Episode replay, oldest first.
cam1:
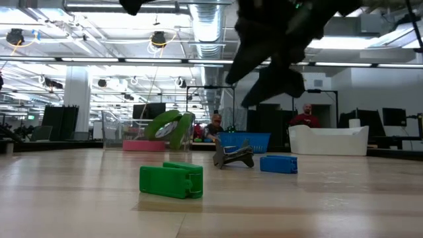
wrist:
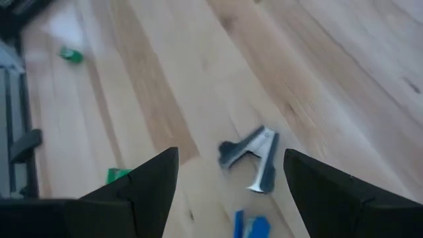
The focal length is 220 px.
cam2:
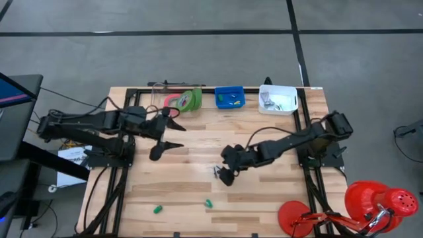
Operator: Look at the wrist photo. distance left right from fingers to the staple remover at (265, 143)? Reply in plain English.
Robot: The sideways correction needed to align the end effector with the staple remover at (265, 143) is 0.035 m to the right.
